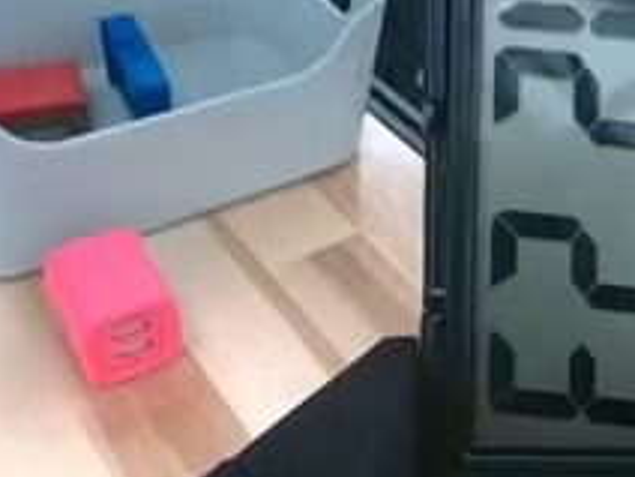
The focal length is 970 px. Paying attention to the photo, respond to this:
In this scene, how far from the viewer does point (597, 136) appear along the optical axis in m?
0.094

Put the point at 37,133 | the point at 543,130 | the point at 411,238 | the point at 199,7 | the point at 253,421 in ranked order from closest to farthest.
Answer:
the point at 543,130
the point at 253,421
the point at 411,238
the point at 37,133
the point at 199,7

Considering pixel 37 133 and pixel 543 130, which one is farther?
pixel 37 133

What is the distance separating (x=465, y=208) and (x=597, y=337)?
1.9cm

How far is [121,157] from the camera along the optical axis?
14.89 inches

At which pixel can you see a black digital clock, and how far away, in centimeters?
(585, 232), 9.5 centimeters

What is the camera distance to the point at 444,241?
0.323 ft

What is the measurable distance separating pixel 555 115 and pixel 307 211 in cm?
33.6

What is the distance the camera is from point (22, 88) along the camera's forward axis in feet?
1.515

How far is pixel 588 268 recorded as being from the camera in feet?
0.310

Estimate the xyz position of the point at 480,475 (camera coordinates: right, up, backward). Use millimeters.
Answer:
(16, -23, -95)

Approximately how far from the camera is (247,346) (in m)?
0.372

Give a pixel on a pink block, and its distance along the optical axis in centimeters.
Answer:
(121,304), 34.1 centimeters

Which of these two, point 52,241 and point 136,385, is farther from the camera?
point 52,241

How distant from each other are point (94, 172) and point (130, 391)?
0.081m

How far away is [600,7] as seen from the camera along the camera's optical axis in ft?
0.308

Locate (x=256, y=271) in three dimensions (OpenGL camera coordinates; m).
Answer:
(-0.023, -0.013, -0.402)

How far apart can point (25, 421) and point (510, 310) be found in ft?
0.921

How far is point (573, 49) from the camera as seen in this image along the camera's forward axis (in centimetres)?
9.5
